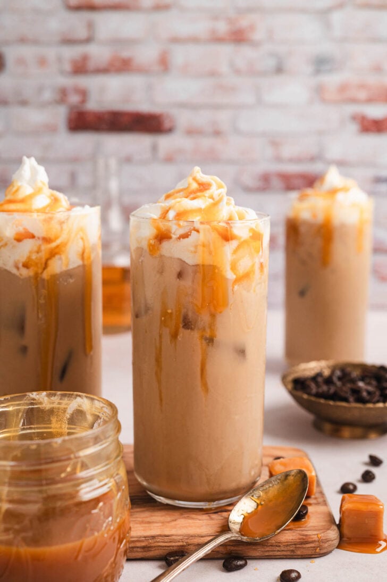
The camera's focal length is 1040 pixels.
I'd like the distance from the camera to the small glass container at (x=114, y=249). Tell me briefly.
It's roughly 87.3 centimeters from the lens.
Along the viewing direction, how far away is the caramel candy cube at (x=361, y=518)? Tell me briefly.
Approximately 51.0 centimeters.
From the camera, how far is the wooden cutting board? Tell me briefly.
Around 51.5 centimeters.
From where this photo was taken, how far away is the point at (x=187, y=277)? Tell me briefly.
I'd say 51.3 centimeters.
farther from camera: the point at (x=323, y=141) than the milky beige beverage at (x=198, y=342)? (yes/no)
Yes.
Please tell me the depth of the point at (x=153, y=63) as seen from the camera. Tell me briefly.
It's roughly 113.9 centimeters from the lens.
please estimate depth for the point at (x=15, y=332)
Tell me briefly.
Depth: 55.9 centimeters.
